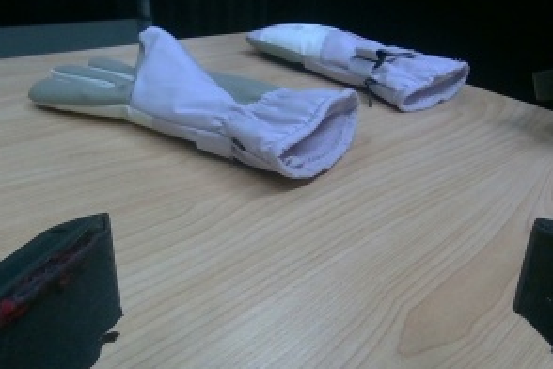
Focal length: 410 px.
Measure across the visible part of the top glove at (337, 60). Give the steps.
Actual span ≈ 24.3 cm
Edge pixels: (247, 37), (456, 92)
Apparent span = √((456 - 247)² + (92 - 37)²) = 216 px
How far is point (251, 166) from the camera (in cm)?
26.8
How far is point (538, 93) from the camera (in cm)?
33.7
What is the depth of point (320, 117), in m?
0.251
